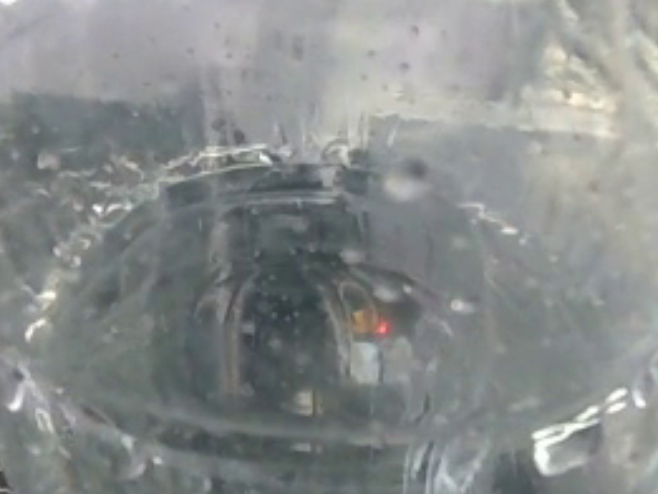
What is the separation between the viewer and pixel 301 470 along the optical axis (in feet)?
0.246

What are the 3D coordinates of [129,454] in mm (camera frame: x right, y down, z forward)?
(-16, 16, 76)

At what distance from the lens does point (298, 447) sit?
74 millimetres

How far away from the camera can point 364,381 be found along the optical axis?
0.237 feet

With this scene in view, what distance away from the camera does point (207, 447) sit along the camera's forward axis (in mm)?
75

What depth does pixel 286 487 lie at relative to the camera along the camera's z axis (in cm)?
7.6

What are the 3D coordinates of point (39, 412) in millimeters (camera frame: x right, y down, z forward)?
(-23, 13, 77)

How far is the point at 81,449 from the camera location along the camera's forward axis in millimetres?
77

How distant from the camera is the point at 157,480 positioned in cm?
7.7

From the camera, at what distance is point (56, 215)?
72 millimetres

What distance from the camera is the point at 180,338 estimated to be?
0.073 m
